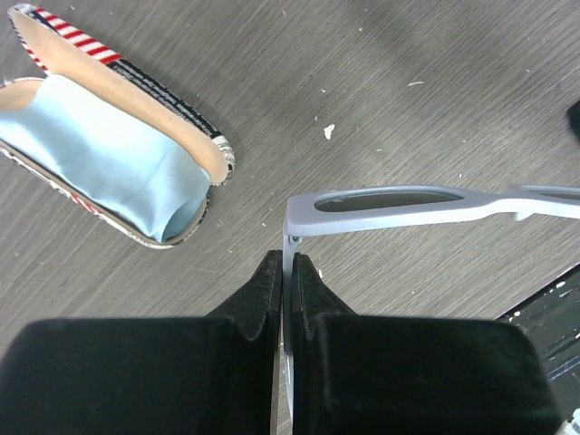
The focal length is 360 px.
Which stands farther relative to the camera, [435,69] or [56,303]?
[56,303]

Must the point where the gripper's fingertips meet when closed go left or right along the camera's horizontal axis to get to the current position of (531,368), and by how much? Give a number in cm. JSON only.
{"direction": "right", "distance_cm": 2.4}

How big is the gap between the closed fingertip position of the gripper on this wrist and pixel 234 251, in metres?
0.132

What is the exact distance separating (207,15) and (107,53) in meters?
0.073

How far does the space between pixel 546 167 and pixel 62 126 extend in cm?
33.2

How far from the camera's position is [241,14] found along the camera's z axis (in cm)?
23.3

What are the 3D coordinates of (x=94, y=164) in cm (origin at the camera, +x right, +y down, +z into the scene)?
(-13.3, -3.7, 23.9)

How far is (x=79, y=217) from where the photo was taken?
28.0 centimetres

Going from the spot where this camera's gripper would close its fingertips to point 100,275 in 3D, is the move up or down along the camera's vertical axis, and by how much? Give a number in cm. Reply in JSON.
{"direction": "down", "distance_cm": 2.9}

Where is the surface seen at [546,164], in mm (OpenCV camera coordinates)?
(175, -37, 239)

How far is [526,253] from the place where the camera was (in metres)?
0.255

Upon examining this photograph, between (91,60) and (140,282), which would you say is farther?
(140,282)

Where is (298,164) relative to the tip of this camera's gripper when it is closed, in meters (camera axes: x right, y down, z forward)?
(0.008, -0.056, 0.105)

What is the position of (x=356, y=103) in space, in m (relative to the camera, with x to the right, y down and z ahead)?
(0.045, -0.078, 0.241)

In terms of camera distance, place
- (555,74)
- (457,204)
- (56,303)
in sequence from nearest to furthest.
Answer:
(457,204) < (555,74) < (56,303)

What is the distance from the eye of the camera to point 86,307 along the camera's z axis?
30.0 cm

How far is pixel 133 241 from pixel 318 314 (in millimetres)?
239

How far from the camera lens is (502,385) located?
3.0cm

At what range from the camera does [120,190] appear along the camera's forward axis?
0.769 feet

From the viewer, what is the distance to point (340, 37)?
9.11 inches

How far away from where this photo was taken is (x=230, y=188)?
0.263 meters

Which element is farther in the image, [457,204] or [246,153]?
[246,153]

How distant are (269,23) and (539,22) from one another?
0.558ft

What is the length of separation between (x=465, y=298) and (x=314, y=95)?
18.8 cm

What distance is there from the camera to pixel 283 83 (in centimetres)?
24.2

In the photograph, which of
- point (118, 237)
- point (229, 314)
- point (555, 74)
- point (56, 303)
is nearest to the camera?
point (229, 314)

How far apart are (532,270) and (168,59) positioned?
0.991 feet
